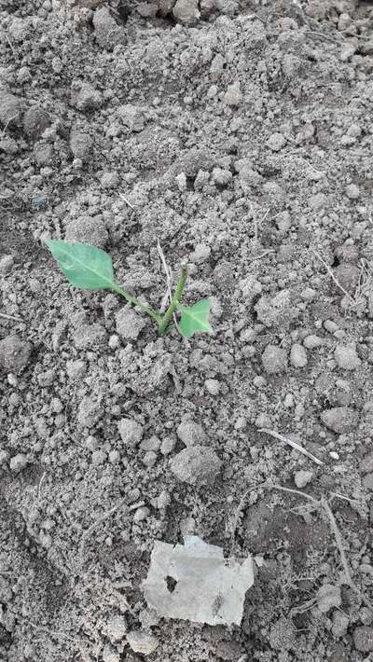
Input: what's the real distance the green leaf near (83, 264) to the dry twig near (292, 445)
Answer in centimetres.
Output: 21.9 centimetres
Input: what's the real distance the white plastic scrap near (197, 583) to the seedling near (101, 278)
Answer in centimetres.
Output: 24.6 centimetres
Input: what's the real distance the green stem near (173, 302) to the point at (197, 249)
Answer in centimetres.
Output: 10.1 centimetres
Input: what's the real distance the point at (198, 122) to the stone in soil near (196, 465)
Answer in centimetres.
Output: 36.0 centimetres
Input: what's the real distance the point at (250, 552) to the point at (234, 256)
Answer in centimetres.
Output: 26.0 centimetres
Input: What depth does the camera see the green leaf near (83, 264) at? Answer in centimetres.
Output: 75.6 centimetres
